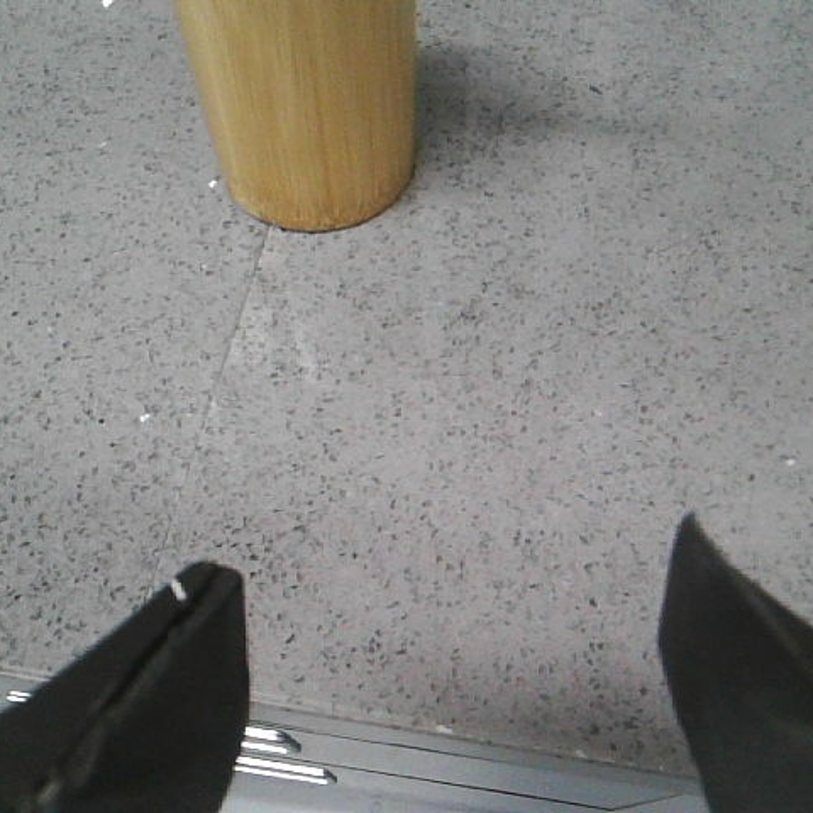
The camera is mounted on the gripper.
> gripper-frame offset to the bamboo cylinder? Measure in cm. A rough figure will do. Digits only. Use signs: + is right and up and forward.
(-5, 7, 19)
